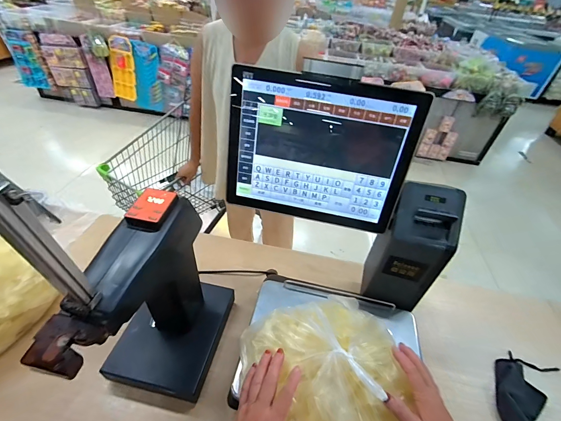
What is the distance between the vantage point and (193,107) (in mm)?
1095

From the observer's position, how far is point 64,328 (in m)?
0.33

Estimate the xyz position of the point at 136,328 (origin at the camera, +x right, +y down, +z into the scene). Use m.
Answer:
(-0.315, 0.260, 0.610)

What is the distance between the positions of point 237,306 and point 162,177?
1.16 m

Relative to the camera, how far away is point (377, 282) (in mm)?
633

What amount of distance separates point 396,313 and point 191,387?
0.47 meters

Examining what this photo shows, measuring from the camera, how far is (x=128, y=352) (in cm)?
56.5

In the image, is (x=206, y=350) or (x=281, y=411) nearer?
(x=281, y=411)

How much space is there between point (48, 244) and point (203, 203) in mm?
1211

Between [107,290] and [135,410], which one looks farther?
[135,410]

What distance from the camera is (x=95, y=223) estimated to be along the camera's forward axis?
3.084 feet

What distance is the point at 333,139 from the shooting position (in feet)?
3.85

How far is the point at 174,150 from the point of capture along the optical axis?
1.68 meters

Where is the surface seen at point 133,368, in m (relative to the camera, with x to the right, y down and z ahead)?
(-0.289, 0.312, 0.544)

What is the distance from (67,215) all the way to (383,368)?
1.05 metres

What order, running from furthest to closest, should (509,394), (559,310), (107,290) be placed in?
1. (559,310)
2. (509,394)
3. (107,290)

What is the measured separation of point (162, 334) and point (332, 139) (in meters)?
0.93

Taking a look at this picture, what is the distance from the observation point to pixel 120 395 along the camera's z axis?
547 millimetres

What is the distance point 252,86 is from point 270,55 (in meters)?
0.48

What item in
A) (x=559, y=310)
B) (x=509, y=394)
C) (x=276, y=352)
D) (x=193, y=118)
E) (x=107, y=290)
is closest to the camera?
(x=107, y=290)

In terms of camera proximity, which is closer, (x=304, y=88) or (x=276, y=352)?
(x=276, y=352)

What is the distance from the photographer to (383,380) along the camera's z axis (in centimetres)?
40.0

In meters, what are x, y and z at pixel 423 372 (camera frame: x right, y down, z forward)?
(0.218, 0.247, 0.418)
